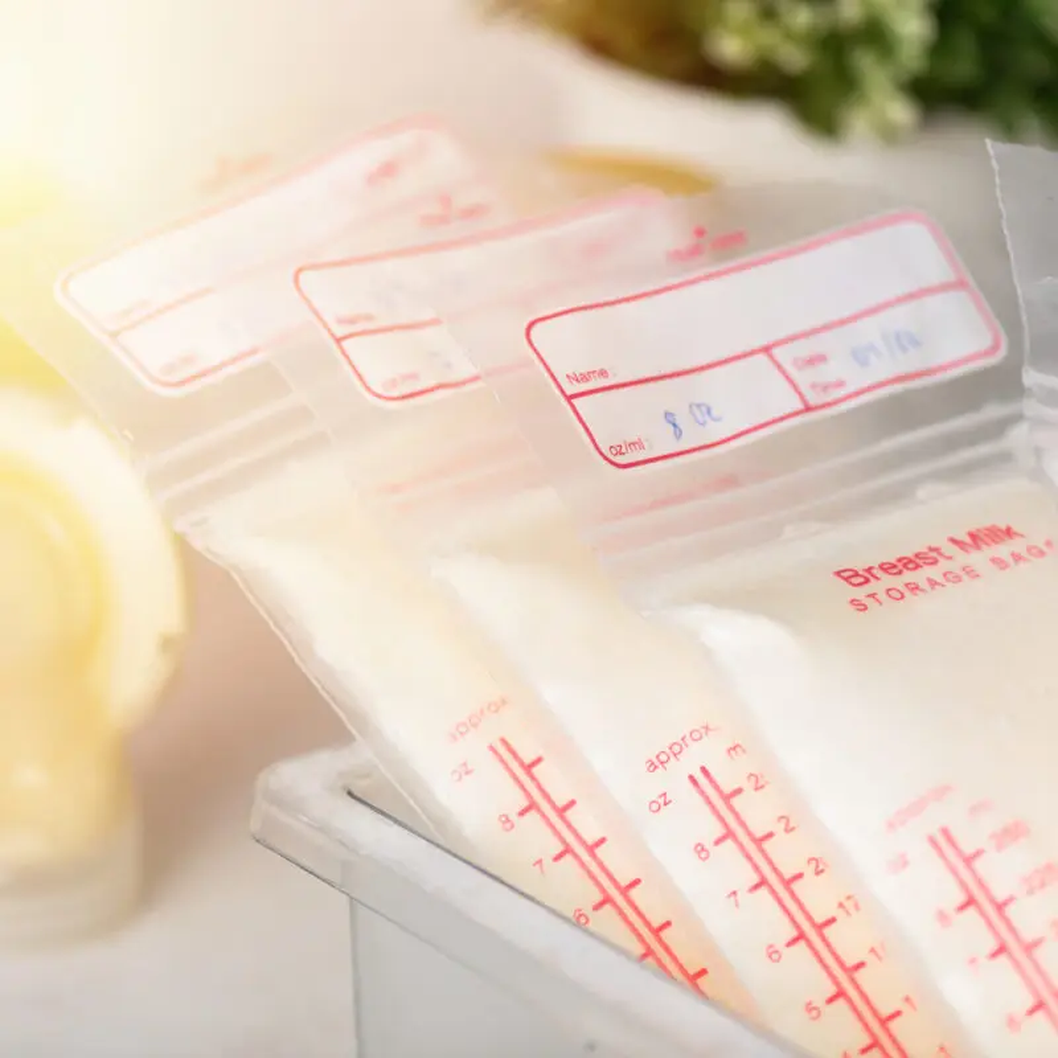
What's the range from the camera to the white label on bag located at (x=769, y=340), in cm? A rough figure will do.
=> 37
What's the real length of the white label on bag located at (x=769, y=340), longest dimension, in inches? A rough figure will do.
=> 3
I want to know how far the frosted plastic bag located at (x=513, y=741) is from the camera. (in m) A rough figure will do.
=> 0.34
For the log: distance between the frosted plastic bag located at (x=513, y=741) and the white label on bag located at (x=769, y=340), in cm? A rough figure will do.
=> 9
